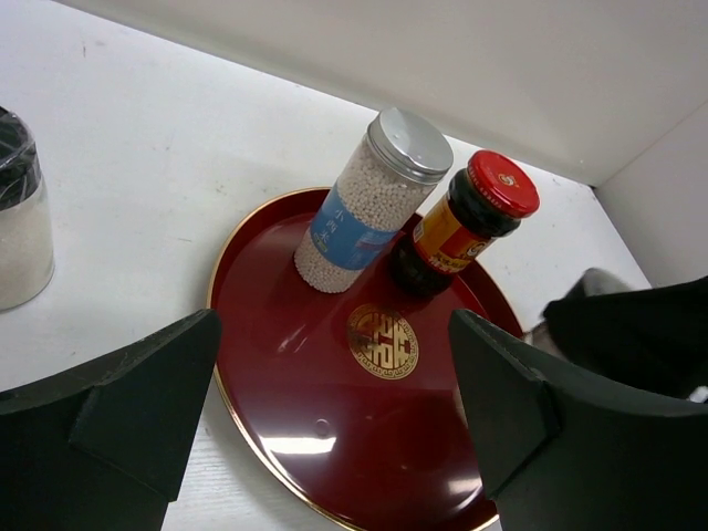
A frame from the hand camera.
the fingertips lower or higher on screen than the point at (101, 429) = Higher.
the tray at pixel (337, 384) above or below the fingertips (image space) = Below.
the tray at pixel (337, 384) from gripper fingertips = 7.4 inches.
